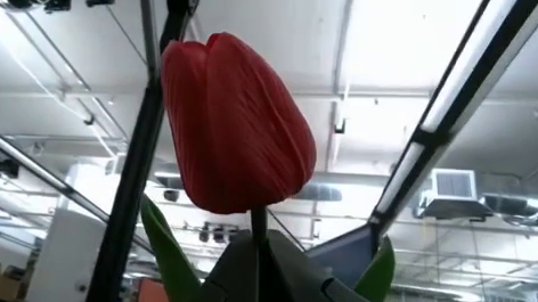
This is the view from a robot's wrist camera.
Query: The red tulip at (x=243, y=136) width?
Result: 3.5 centimetres.
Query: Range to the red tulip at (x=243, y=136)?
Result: 9.6 centimetres.
